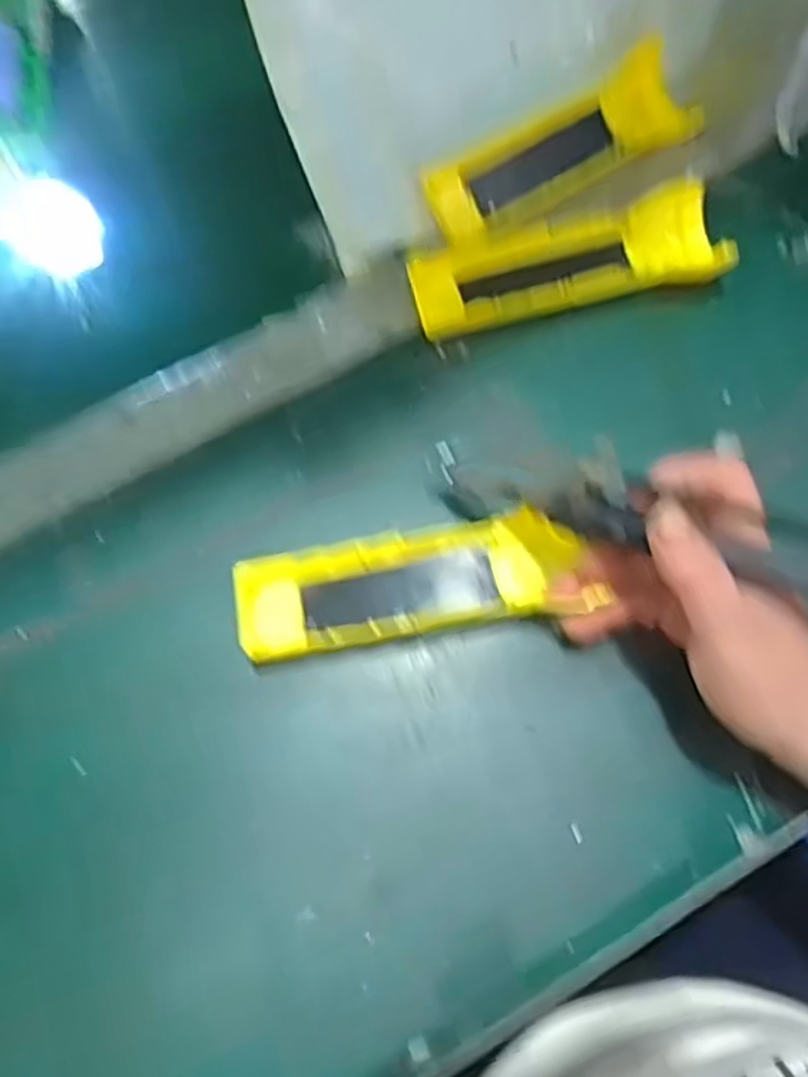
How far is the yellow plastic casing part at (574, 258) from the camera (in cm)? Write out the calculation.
Edge pixels: (423, 331), (735, 241)
True size ≈ 17.5 cm
Apparent size = sqrt((735 - 423)^2 + (331 - 241)^2) = 325 px
Focal length ≈ 830 px
Distance = focal length * true size / apparent size = 830 * 17.5 / 325 = 44.7 cm
